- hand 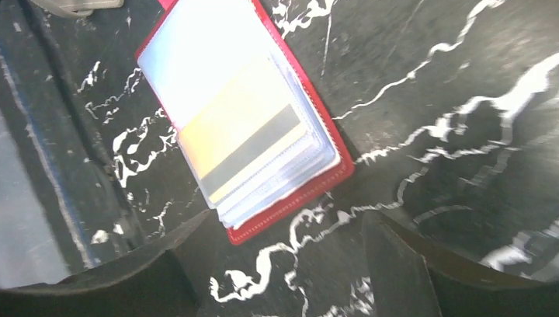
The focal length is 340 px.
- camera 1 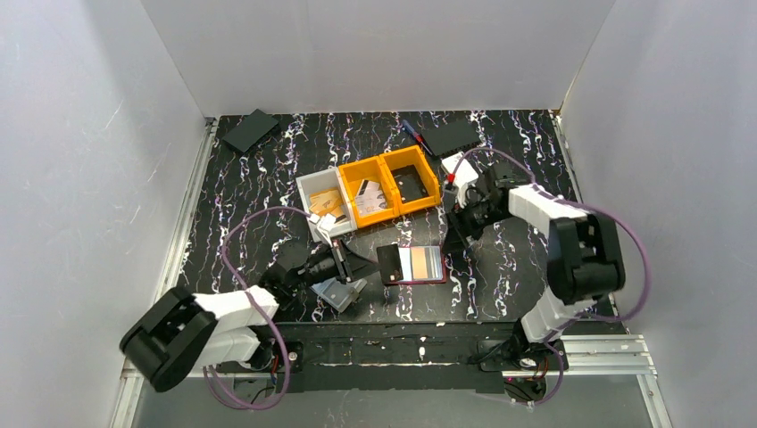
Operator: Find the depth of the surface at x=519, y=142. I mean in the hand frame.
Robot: about 5.4 in
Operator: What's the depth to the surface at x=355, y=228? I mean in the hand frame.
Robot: about 7.2 in
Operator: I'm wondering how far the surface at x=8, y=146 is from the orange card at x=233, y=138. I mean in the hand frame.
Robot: about 14.3 in
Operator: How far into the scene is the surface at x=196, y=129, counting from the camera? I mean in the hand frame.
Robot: about 8.8 in
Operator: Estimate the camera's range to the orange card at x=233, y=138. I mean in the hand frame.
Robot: about 8.1 in
